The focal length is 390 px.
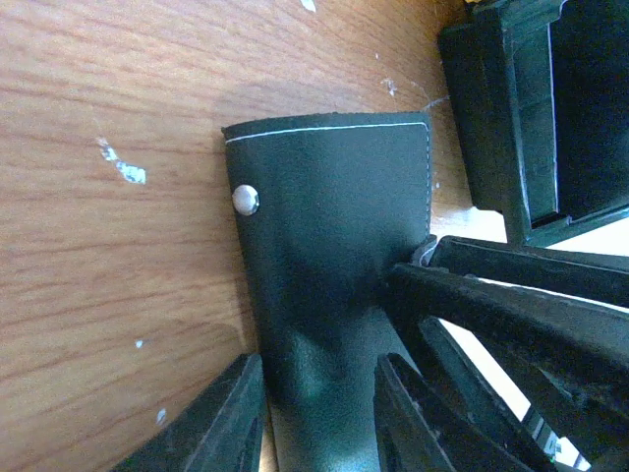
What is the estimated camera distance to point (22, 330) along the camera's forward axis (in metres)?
0.061

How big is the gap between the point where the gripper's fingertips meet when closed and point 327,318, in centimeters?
1.5

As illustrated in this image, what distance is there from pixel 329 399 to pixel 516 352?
1.89 inches

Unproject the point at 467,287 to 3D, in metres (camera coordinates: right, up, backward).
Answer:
(0.036, -0.012, -0.088)

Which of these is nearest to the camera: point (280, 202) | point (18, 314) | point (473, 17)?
point (18, 314)

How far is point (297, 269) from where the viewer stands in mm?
91

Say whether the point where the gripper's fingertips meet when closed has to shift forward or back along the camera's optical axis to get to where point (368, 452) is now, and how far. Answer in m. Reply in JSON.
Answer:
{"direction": "forward", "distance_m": 0.019}

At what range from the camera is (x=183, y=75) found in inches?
3.17

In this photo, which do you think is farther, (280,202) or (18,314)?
(280,202)

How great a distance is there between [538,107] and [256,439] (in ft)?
0.527

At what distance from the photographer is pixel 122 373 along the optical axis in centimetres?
7.4

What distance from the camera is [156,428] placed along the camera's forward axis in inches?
3.14

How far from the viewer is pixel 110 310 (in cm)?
7.2

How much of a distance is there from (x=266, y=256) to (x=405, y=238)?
5.2cm

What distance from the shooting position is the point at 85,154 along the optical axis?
0.067 m

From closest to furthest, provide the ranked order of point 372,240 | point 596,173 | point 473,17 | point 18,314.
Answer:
1. point 18,314
2. point 372,240
3. point 473,17
4. point 596,173

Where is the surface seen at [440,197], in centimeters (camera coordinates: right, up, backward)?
(6.3, 1.9, -18.6)

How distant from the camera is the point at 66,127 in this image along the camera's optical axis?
6.5cm

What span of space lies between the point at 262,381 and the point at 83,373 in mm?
40

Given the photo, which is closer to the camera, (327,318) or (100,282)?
(100,282)

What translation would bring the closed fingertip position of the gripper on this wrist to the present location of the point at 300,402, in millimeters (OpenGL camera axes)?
(-4, -7, -2)

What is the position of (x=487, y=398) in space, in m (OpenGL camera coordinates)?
(0.044, -0.040, -0.094)

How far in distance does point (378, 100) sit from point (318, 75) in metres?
0.034

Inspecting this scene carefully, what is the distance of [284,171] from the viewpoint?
8.5 cm

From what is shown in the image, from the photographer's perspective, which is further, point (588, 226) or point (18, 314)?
point (588, 226)

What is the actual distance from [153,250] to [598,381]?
84mm

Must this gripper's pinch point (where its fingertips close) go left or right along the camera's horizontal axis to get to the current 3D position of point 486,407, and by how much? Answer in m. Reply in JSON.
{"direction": "right", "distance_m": 0.041}
